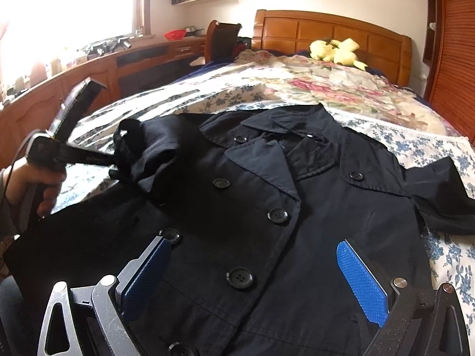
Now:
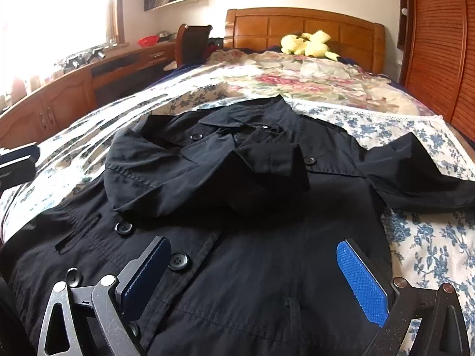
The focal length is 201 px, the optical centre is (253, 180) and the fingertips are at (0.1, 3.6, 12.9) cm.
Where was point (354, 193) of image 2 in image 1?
[400, 212]
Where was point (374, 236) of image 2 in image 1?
[419, 255]
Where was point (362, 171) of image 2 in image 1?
[407, 191]
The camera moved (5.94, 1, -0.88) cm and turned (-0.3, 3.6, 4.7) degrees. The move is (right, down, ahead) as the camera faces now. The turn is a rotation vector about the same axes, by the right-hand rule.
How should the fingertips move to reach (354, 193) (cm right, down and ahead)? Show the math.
Same point in image 1: (400, 212)
Lens distortion: too large to triangulate
Depth by eye ≈ 23.3 cm
Right of the camera ≈ 12.8 cm
Down from the camera ≈ 1.7 cm
From the fingertips = (right, down, depth) − fingertips = (12.8, 1.7, 23.3) − (0.1, 3.6, 12.9) = (12.7, -1.9, 10.4) cm
Between the fingers? no
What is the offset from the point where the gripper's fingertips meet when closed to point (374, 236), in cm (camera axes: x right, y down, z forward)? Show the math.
Same point in image 1: (419, 255)
Lens distortion: too large to triangulate
Depth by eye ≈ 18.5 cm
Right of the camera ≈ 13.1 cm
Down from the camera ≈ 6.1 cm
From the fingertips = (right, down, depth) − fingertips = (13.1, 6.1, 18.5) − (0.1, 3.6, 12.9) = (13.0, 2.5, 5.6) cm
Between the fingers? no
